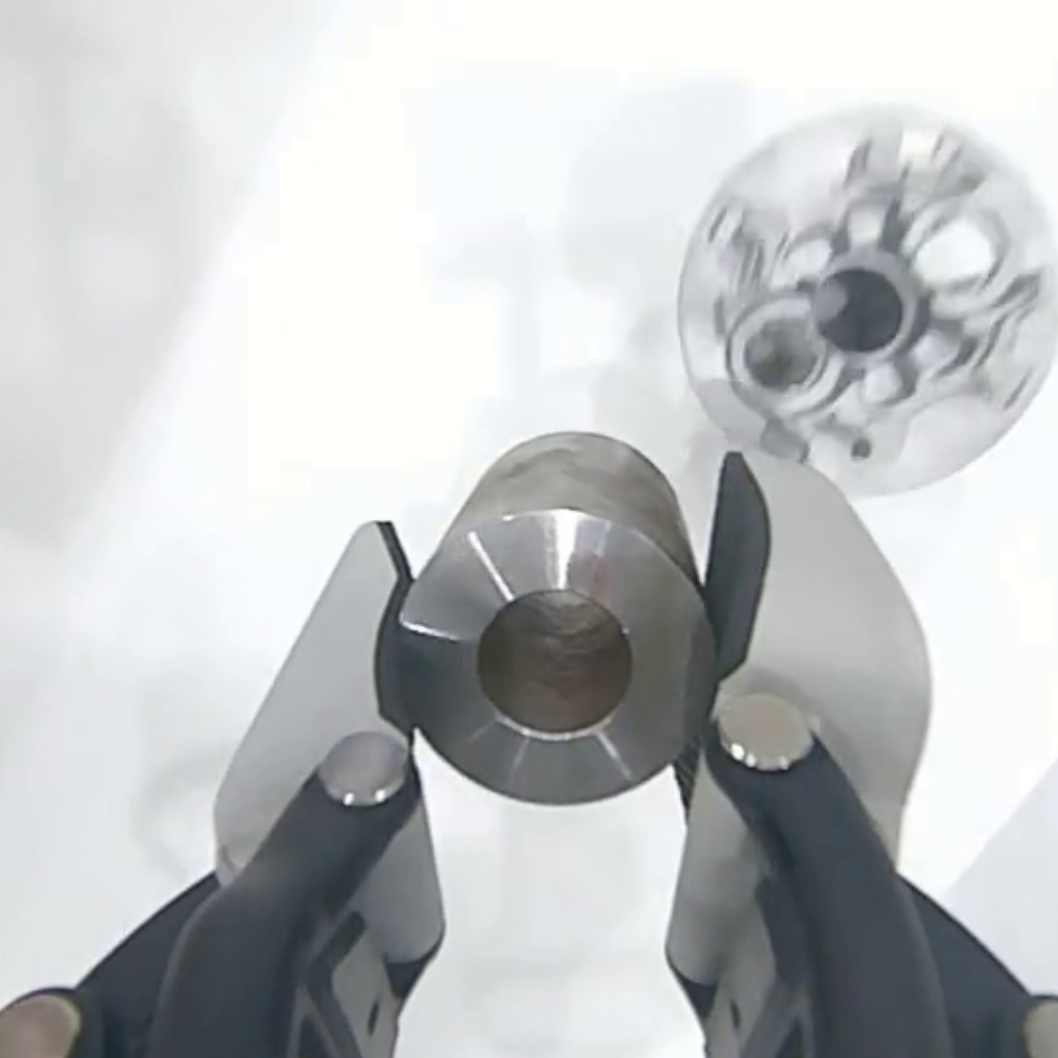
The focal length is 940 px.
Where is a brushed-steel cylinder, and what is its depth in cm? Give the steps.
Location: (561, 646)
Edge pixels: (404, 653), (700, 590)
Span in the image = √((700 − 404)² + (653 − 590)²) = 303 px
Actual span ≈ 3.5 cm
Depth = focal length × actual span / span in the image = 940 × 3.5 / 303 = 10.9 cm
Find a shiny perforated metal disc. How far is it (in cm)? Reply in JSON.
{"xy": [868, 320], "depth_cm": 13.6}
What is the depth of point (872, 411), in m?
0.139
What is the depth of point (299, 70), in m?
0.198
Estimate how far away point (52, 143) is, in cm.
20.4
